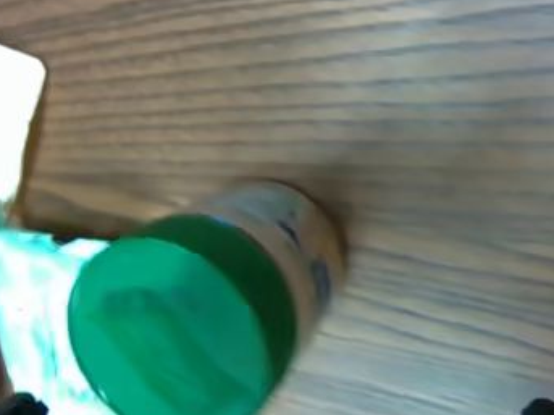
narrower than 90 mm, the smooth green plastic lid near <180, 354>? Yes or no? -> Yes.
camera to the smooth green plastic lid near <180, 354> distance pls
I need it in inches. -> Approx. 5.6 in.
